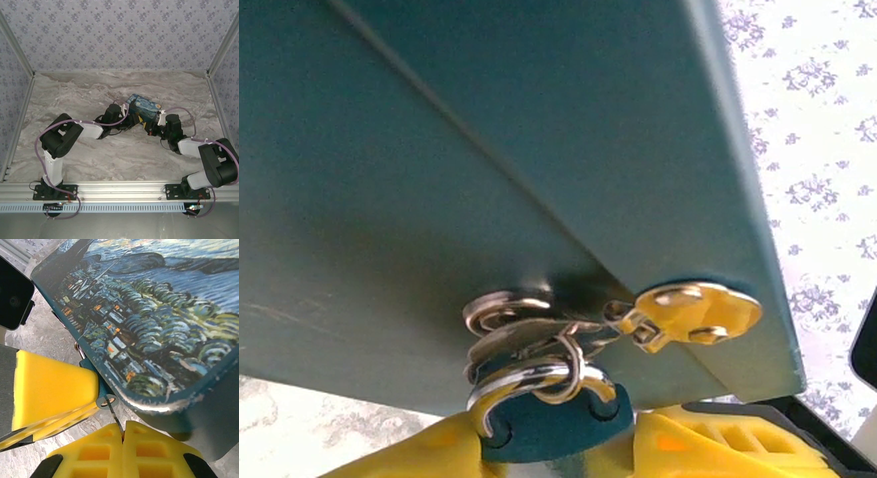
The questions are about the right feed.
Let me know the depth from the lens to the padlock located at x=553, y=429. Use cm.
It's roughly 7.8 cm from the lens.
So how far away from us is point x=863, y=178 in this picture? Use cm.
51.9 cm, roughly.
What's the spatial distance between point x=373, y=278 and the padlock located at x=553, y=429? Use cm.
Close to 3.5 cm.
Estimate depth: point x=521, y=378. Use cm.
Somewhere near 6.9 cm.
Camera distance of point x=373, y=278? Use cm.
It's 6.6 cm away.
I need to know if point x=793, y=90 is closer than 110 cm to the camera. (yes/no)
yes
